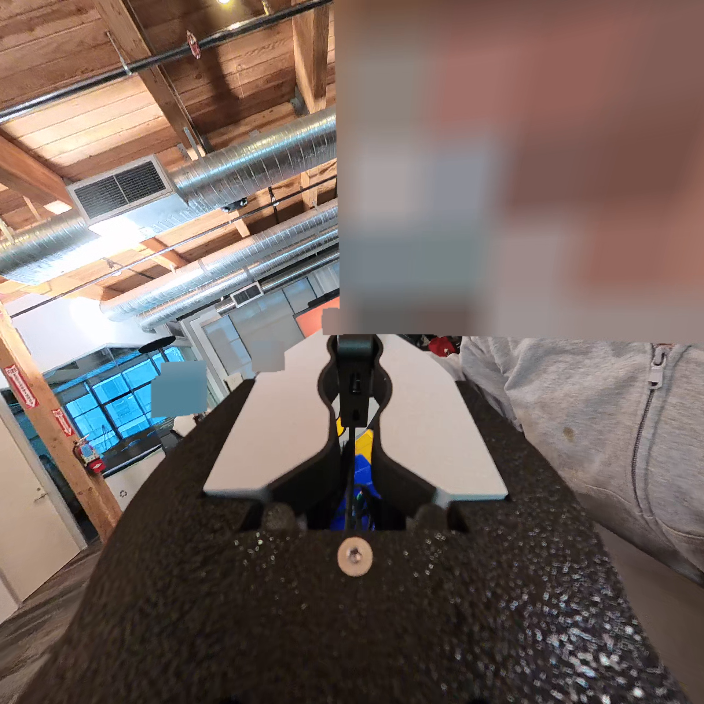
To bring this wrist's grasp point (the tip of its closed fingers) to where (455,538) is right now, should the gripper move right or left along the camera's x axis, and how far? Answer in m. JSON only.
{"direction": "right", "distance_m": 0.018}

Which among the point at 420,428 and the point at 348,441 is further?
the point at 348,441

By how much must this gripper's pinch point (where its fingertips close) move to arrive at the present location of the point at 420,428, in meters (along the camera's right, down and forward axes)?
(0.017, 0.029, -0.066)

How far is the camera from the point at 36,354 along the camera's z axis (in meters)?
4.01

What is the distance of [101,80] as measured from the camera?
1639 millimetres

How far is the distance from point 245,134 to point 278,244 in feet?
5.94

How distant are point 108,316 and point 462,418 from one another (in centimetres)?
580.3

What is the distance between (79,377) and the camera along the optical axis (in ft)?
15.65

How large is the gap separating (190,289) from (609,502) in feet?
17.96

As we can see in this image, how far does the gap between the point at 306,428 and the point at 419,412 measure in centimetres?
3.1

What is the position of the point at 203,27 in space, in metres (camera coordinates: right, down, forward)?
(-1.074, -2.348, 2.138)

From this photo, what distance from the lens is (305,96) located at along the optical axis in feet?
9.40

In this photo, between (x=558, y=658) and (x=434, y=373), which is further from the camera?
(x=434, y=373)

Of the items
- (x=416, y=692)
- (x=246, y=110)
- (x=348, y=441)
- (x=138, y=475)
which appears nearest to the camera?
(x=416, y=692)

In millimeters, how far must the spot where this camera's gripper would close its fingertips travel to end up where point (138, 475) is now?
4985

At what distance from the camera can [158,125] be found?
8.786 feet

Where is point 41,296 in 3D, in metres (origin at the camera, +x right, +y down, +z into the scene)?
(-4.187, -0.755, 3.989)

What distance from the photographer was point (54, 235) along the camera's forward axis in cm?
229.3

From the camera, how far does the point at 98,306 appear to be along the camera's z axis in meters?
4.50

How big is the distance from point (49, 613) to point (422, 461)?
4.23 meters

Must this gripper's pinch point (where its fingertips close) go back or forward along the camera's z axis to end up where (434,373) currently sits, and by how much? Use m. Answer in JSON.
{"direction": "back", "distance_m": 0.045}

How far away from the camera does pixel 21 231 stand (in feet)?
7.41

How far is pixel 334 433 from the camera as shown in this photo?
0.08 metres

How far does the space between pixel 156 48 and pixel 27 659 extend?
14.308 ft

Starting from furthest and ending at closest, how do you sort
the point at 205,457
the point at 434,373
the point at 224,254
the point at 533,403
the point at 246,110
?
1. the point at 224,254
2. the point at 246,110
3. the point at 533,403
4. the point at 434,373
5. the point at 205,457

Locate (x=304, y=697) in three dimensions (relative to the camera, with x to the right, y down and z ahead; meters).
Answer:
(-0.006, 0.043, 0.037)

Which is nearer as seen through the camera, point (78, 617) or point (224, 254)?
point (78, 617)
